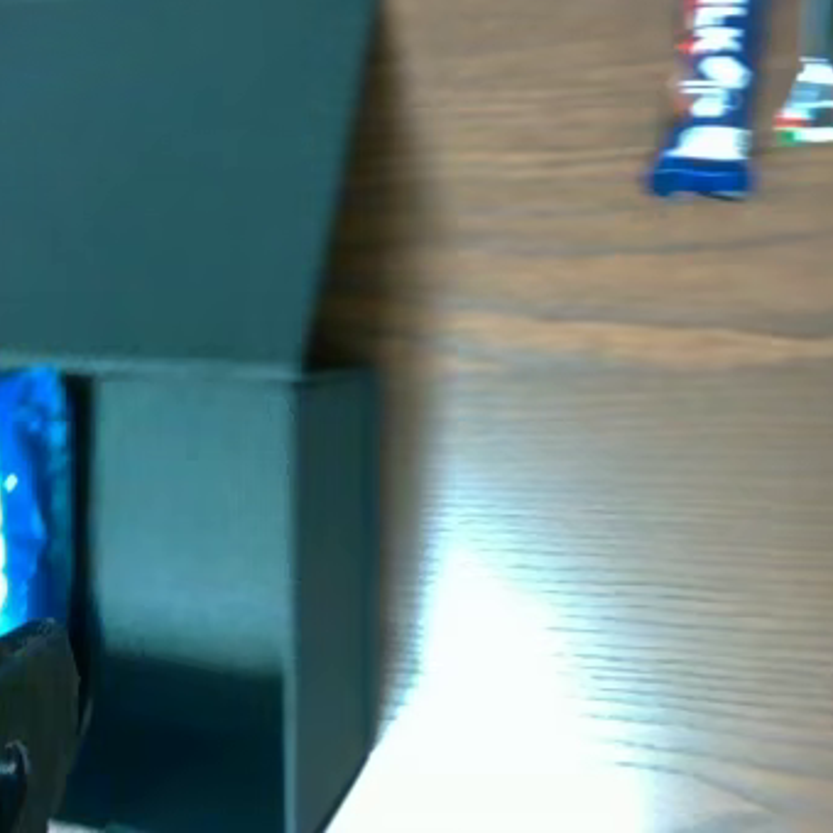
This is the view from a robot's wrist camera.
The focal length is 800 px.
A horizontal line sweeps up the photo from the bottom edge. Which of the lid or the blue Oreo pack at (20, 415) does it touch first?
A. the lid B. the blue Oreo pack
-> B.
If the blue Oreo pack is the target, is a rightward correction in the camera view the wrong move?
A. yes B. no
-> A.
Compared with panning right, does panning the camera left carry more or less chance of the lid blocking the middle of the view?
A. less B. more
-> B.
If the gripper moved sideways into the blue Oreo pack, which side of the gripper, right or left, would trail behind the contact, as the camera sees it?
A. right B. left
-> A.
Working up from the photo's lower edge, would the blue Oreo pack be met sooner than the lid?
A. no B. yes
-> B.
